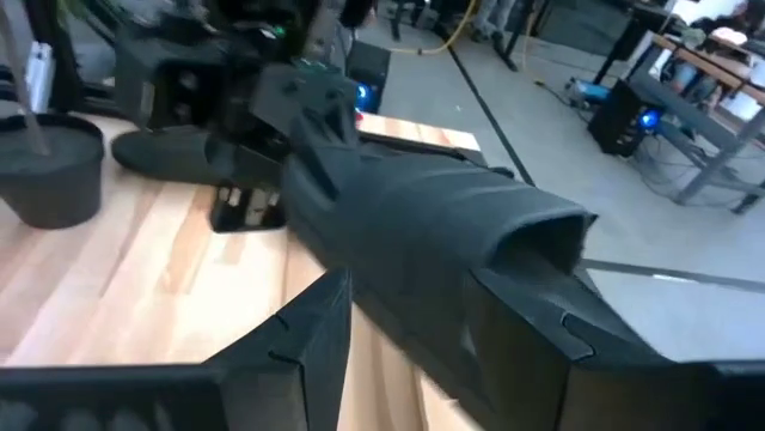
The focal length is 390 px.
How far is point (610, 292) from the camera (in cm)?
194.7
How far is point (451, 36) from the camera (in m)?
4.414
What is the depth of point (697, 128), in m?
2.762
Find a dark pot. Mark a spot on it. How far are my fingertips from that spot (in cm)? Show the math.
Where the fingertips would meet: at (417, 279), depth ≈ 10.9 cm
Dark pot: at (49, 183), depth ≈ 40.9 cm
Forward = object depth − fingertip depth = 40.9 − 10.9 = 30.0 cm
Right of the fingertips ≈ -36.1 cm
Down from the fingertips ≈ -4.9 cm
Total distance = √(forward² + right² + down²) = √(30.0² + (-36.1)² + (-4.9)²) = 47.2 cm
